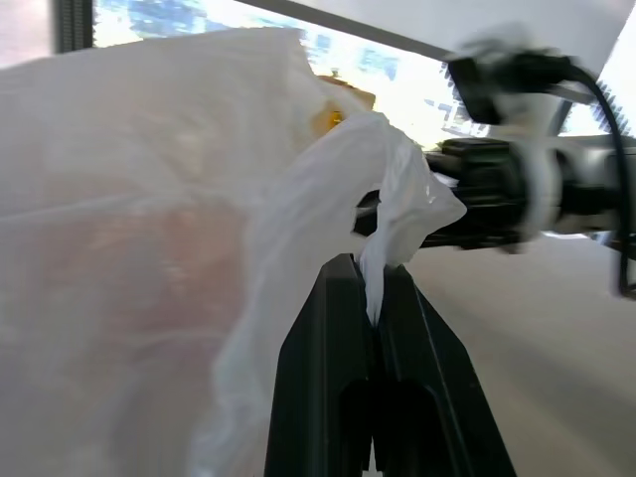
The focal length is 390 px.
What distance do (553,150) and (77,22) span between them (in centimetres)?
77.9

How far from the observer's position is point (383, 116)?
0.114 m

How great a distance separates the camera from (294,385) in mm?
60

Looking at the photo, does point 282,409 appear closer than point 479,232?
Yes

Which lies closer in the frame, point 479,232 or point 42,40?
point 479,232

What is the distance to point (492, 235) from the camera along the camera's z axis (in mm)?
230

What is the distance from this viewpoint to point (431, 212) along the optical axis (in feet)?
0.308

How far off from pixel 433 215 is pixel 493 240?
0.528 feet

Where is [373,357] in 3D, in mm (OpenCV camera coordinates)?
(9, 19, 64)

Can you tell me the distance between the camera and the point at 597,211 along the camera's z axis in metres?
0.221

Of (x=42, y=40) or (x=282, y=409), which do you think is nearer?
(x=282, y=409)

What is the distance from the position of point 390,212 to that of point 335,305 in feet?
0.089

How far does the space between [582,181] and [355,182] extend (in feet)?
0.580

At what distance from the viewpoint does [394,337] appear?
65mm

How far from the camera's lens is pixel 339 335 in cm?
6.4

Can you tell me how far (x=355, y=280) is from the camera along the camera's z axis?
3.00 inches

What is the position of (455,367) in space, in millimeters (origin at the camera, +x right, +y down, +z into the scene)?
(22, 20, 62)

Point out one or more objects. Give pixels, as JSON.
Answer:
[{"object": "film", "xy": [384, 229]}]
